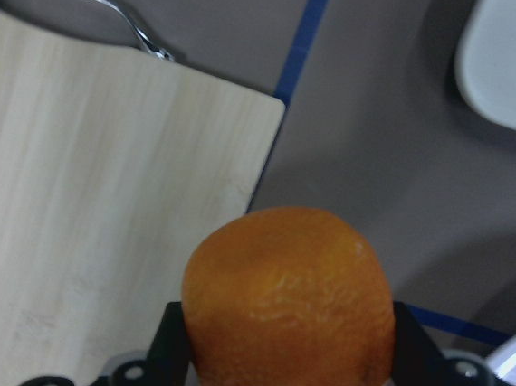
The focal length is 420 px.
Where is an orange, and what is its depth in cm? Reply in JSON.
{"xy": [287, 303], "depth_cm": 11.9}
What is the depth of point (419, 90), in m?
0.215
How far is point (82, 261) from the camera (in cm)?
21.8
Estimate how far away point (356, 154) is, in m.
0.221
